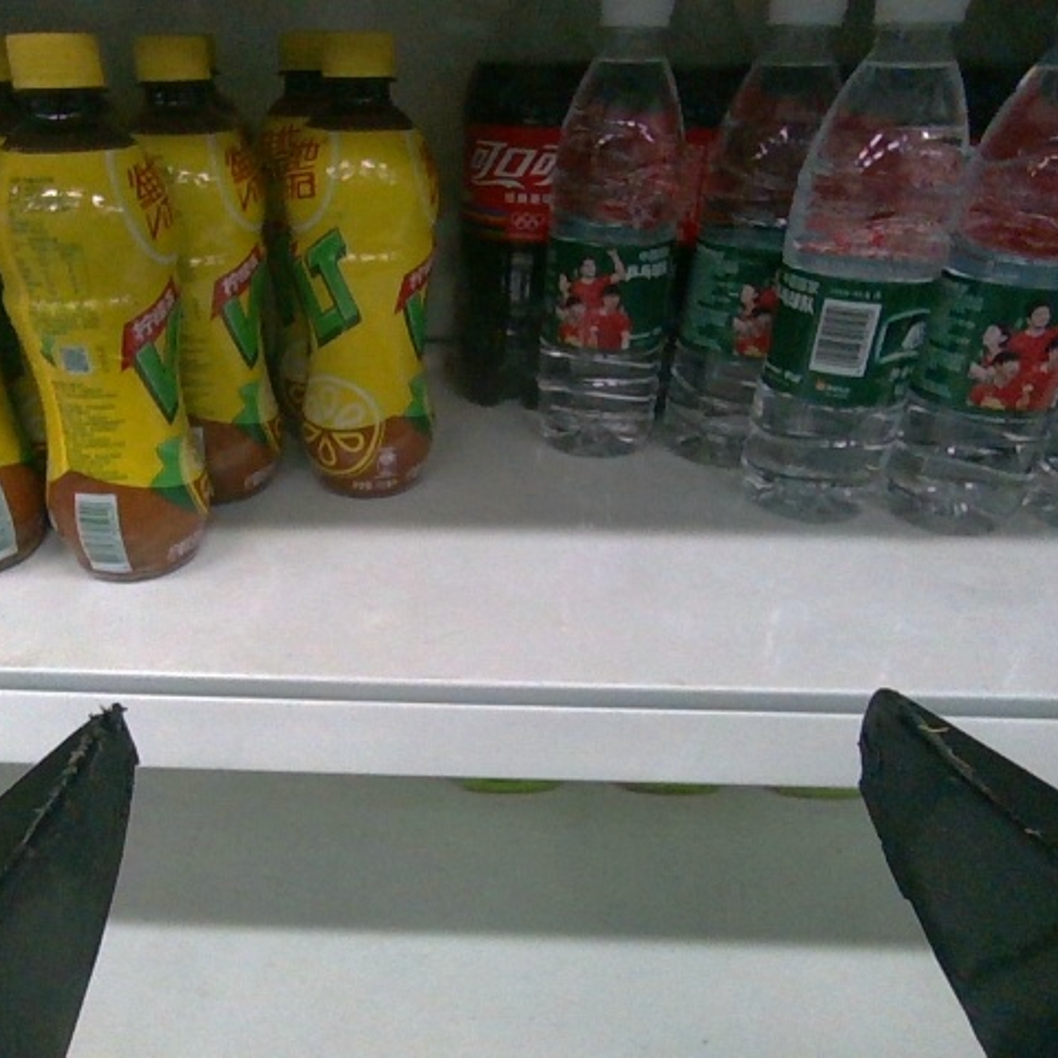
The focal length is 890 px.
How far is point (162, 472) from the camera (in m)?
0.36
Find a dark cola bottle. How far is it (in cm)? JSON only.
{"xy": [516, 100], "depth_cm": 45.3}
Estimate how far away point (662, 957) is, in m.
0.50
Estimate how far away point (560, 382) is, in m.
0.47
